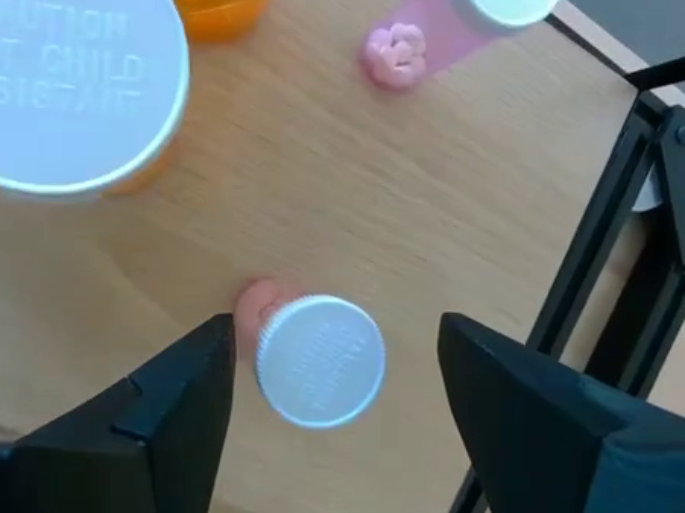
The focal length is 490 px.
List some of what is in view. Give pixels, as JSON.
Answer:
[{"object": "small pink bottle", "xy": [321, 358]}]

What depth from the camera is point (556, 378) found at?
0.254ft

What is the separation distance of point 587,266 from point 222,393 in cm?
18.5

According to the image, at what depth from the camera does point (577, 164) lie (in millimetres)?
189

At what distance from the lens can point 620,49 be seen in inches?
9.70

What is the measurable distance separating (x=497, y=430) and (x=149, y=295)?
0.345 ft

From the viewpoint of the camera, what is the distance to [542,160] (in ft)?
0.604

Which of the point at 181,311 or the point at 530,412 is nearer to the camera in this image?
the point at 530,412

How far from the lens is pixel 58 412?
0.457 ft

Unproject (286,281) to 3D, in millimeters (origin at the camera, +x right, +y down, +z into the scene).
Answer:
(-18, 8, 158)

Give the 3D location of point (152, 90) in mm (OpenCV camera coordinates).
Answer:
(-32, -28, 81)

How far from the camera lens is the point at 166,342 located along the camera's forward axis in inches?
5.81

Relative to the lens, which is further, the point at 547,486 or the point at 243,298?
the point at 243,298

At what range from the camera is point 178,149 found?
14.6 centimetres

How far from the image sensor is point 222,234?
0.151m

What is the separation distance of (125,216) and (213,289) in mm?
34

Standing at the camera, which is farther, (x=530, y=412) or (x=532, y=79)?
(x=532, y=79)

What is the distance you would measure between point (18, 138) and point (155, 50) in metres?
0.026
